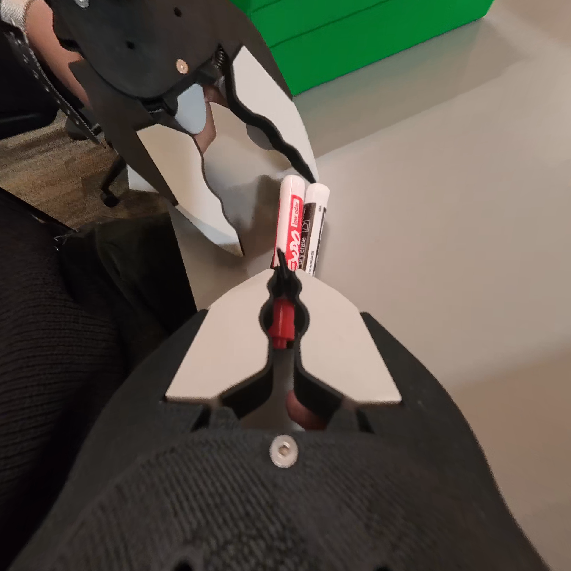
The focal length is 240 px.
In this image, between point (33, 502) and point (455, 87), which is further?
point (455, 87)

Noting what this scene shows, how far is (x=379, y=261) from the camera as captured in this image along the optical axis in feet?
0.612

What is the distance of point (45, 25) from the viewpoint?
134 mm

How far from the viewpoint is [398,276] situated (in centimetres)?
18.1

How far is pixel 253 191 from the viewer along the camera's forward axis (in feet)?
0.726

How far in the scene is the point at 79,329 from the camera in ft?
0.620

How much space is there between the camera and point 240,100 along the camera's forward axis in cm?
14.9

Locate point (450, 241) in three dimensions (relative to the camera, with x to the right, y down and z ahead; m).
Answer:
(0.128, -0.034, 0.186)

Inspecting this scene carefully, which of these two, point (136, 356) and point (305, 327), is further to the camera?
point (136, 356)

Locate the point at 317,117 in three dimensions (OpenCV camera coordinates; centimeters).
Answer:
(3.3, -17.3, 24.5)

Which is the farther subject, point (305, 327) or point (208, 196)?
point (208, 196)

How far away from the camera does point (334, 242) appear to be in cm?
19.6

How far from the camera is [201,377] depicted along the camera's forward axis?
0.228ft

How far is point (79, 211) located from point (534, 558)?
156.5 cm

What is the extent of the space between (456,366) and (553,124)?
0.789 feet

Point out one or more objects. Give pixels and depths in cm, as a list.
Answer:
- red cap (281, 321): 14.4 cm
- black strap (50, 84): 16.6 cm
- grey table (432, 247): 18.6 cm
- green box (340, 40): 22.7 cm

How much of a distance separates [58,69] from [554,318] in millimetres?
352

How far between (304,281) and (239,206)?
0.133 metres
